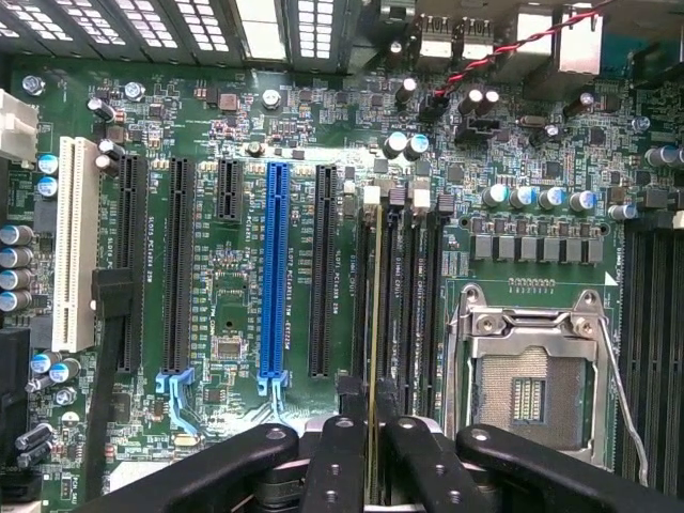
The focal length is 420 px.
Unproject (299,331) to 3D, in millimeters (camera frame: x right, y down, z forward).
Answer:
(-18, 31, 186)

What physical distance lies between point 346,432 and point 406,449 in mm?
16

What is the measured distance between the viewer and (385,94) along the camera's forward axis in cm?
18.9

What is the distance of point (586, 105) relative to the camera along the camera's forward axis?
0.602 feet

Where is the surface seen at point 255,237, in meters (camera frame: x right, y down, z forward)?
(-0.037, -0.010, 0.185)

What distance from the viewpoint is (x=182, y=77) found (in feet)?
0.600

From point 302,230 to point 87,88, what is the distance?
0.367 feet

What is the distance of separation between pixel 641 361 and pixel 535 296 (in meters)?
0.059

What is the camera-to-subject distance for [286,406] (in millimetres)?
186

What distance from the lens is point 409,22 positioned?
0.560ft

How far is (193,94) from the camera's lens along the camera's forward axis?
18.3 cm

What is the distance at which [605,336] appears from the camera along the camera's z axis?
187 millimetres

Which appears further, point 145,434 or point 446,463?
point 145,434

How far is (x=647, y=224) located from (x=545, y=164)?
1.98 inches

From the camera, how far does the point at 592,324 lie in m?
0.189

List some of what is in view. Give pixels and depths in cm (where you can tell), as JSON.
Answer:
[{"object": "ram", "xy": [375, 311]}, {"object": "open CPU socket", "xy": [530, 385], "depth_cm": 19.1}]

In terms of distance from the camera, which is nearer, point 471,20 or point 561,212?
point 471,20
